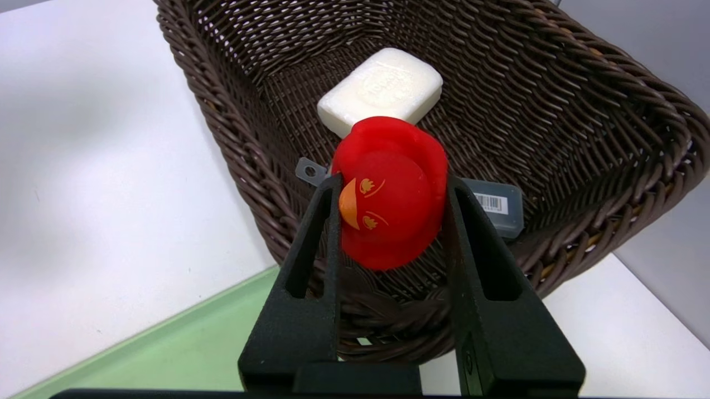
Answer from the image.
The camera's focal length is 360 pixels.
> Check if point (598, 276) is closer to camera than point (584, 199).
No
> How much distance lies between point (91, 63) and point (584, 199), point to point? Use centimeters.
43.2
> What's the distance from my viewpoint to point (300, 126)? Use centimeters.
28.3
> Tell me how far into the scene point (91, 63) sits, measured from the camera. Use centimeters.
35.1
